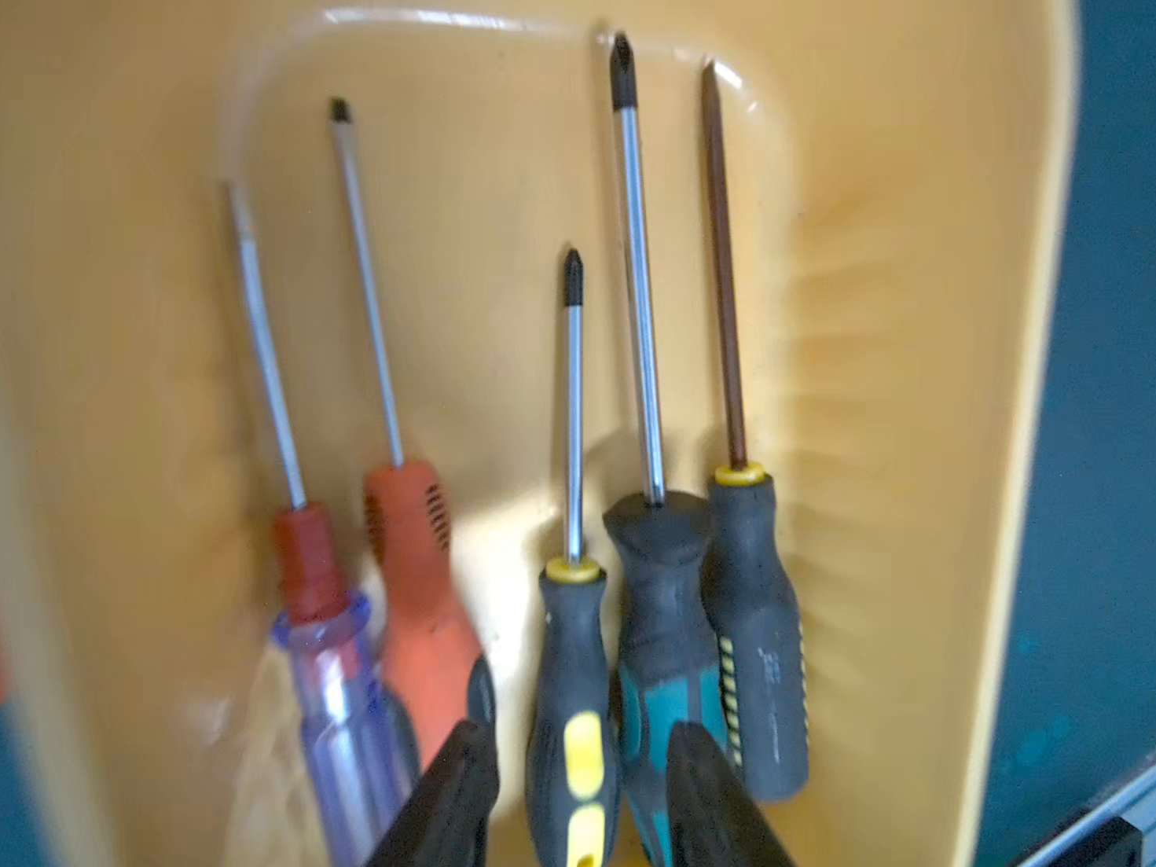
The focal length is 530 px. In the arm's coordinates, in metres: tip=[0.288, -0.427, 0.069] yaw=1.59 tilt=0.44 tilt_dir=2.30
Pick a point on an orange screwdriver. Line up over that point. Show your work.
Orange screwdriver: at (434, 669)
Going straight down, the gripper lands at: (516, 619)
Gap right in the image: about -0.023 m
Gap up in the image: about -0.003 m
Image right, in the arm's axes = (cos(yaw), sin(yaw)) = (cos(1.59), sin(1.59)) = (-0.019, 1.000)
Image up, in the arm's axes = (-sin(yaw), cos(yaw)) = (-1.000, -0.019)
Move = gap right * image right + gap up * image up = -0.023 * (-0.019, 1.000) + (-0.003) * (-1.000, -0.019) = (0.003, -0.023) m
New position = tip + move = (0.288, -0.427) + (0.003, -0.023) = (0.291, -0.450) m
Length of the move = sqrt(0.003^2 + (-0.023)^2) = 0.023 m
Lined up already (within 0.02 m)? 0.023 >= 0.02, so no
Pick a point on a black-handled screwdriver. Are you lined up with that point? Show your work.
Black-handled screwdriver: at (749, 590)
Going straight down, the gripper lands at: (516, 619)
Gap right in the image: about 0.061 m
Gap up in the image: about 0.006 m
Image right, in the arm's axes = (cos(yaw), sin(yaw)) = (cos(1.59), sin(1.59)) = (-0.019, 1.000)
Image up, in the arm's axes = (-sin(yaw), cos(yaw)) = (-1.000, -0.019)
Move = gap right * image right + gap up * image up = 0.061 * (-0.019, 1.000) + 0.006 * (-1.000, -0.019) = (-0.007, 0.061) m
New position = tip + move = (0.288, -0.427) + (-0.007, 0.061) = (0.281, -0.366) m
Length of the move = sqrt((-0.007)^2 + 0.061^2) = 0.061 m
Lined up (within 0.02 m)? 0.061 >= 0.02, so no
